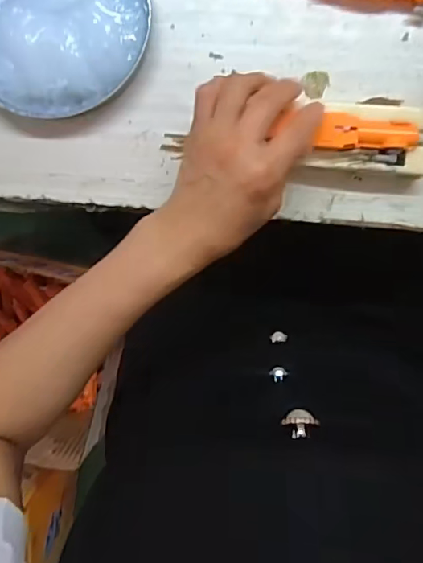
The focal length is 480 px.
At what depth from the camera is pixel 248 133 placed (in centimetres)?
27.2

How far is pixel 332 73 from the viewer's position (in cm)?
33.9

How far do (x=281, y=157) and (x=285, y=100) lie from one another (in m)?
0.042

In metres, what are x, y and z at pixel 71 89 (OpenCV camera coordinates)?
(-0.102, -0.141, 0.331)

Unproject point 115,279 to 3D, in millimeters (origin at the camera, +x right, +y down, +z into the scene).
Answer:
(-62, -4, 313)

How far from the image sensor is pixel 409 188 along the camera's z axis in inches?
13.75

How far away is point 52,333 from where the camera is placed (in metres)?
0.316

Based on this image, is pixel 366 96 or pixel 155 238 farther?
pixel 366 96

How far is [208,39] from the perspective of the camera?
33.8 centimetres

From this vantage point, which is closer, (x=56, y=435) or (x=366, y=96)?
(x=366, y=96)

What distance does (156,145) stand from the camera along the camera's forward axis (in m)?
0.348

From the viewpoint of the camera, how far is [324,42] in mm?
335

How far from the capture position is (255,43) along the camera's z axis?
0.336m

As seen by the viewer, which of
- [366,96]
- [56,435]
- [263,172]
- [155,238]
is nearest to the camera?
[263,172]

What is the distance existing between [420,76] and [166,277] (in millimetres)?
234

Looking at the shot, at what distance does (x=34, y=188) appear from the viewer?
35.7 cm

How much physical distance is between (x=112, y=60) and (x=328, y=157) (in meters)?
0.168

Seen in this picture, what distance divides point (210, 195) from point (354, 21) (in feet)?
0.601

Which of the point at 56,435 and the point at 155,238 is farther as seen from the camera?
the point at 56,435

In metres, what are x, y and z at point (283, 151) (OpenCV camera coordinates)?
(0.041, -0.076, 0.272)

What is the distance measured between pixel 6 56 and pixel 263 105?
0.194m

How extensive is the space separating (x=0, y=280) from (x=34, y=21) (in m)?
0.576

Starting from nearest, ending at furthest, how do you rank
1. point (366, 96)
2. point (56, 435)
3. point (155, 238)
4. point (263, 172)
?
point (263, 172) < point (155, 238) < point (366, 96) < point (56, 435)
